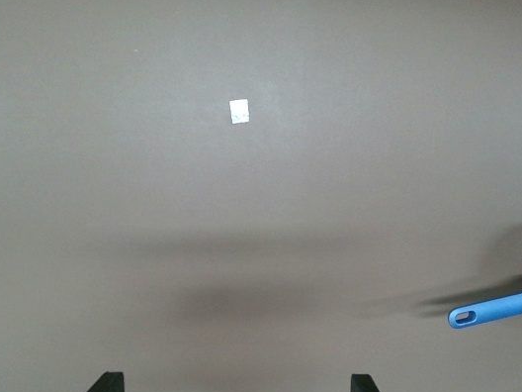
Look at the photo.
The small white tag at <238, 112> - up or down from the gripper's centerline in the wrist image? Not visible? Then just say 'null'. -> up
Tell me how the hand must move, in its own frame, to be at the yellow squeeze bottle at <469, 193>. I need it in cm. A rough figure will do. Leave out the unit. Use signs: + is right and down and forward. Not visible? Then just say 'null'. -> null
